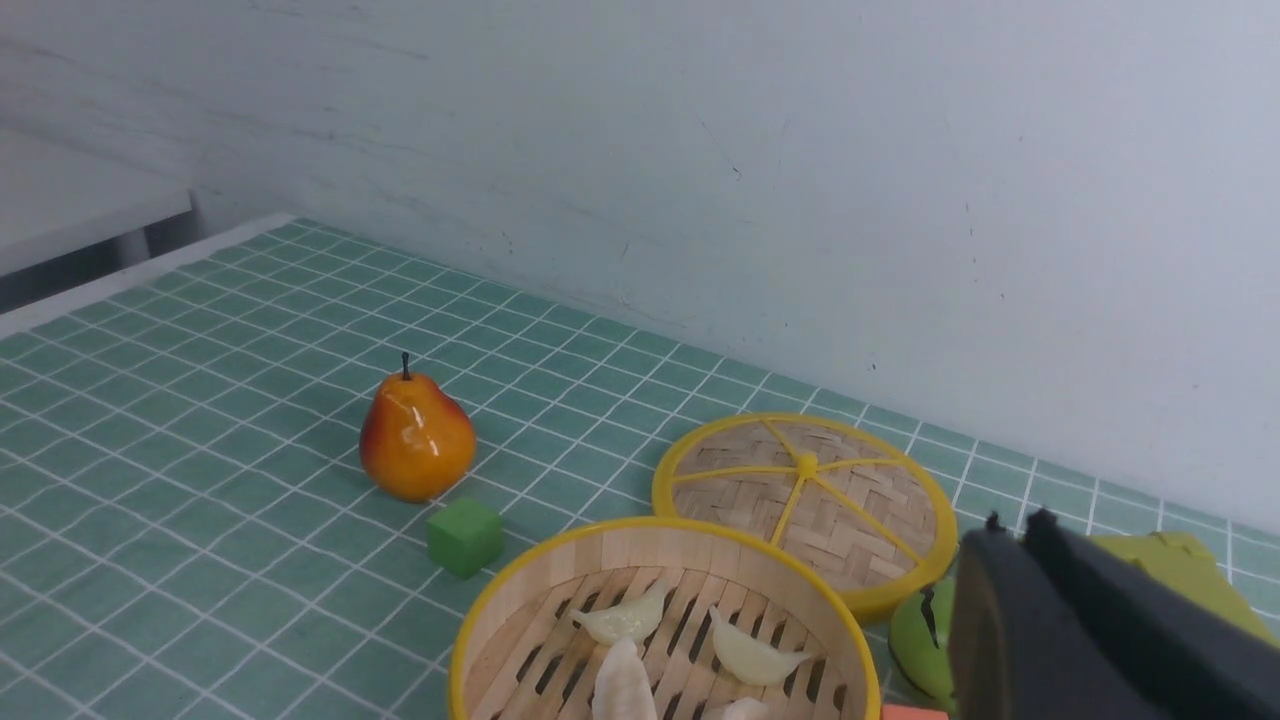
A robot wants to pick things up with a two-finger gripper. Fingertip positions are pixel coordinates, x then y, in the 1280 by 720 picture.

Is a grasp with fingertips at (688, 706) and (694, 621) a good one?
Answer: No

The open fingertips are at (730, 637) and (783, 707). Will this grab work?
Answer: No

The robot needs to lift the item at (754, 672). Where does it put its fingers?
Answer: [[742, 624], [745, 710]]

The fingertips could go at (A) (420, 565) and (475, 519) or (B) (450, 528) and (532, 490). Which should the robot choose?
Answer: A

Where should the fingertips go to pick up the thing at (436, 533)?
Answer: [[432, 591], [515, 523]]

